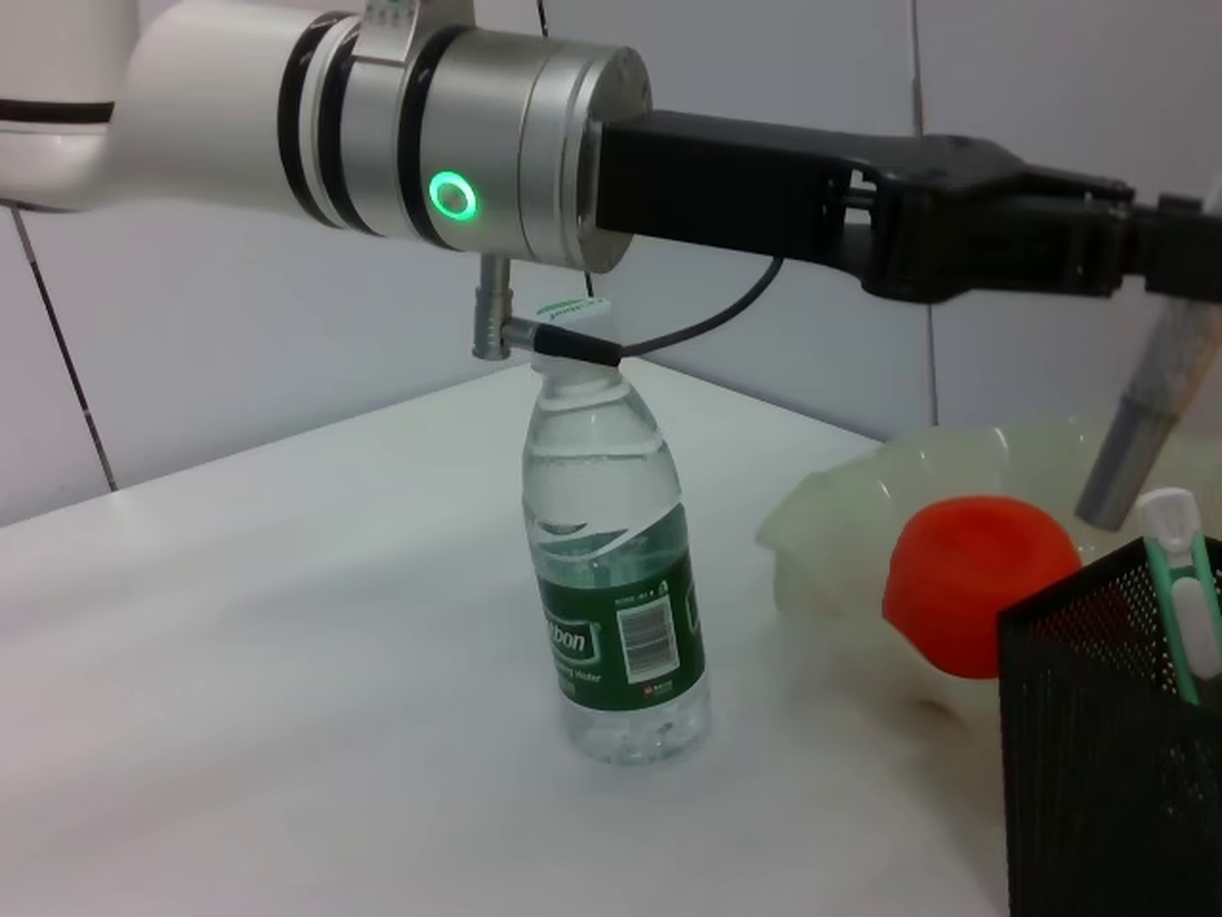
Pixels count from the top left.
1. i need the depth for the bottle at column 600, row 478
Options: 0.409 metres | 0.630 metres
0.409 metres
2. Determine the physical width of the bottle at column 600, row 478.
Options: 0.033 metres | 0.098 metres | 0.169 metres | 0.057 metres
0.057 metres
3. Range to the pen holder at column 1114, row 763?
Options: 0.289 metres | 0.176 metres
0.289 metres
